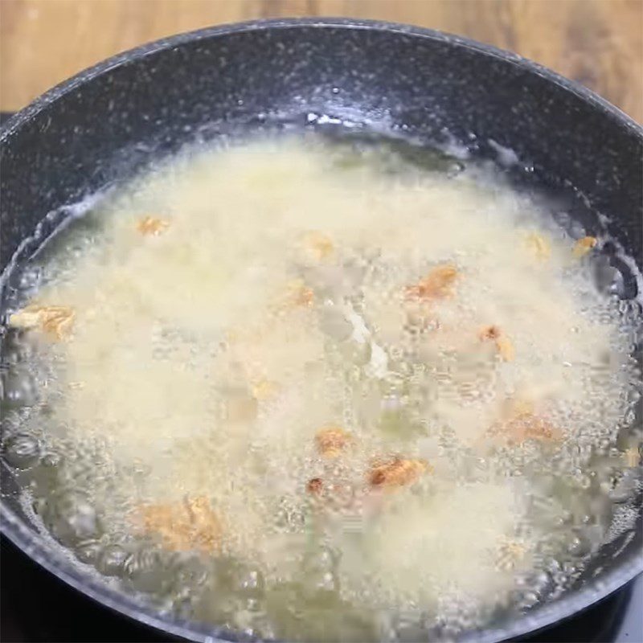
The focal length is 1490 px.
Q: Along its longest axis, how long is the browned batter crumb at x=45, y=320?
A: 31 millimeters
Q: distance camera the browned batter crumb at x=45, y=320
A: 717 millimeters
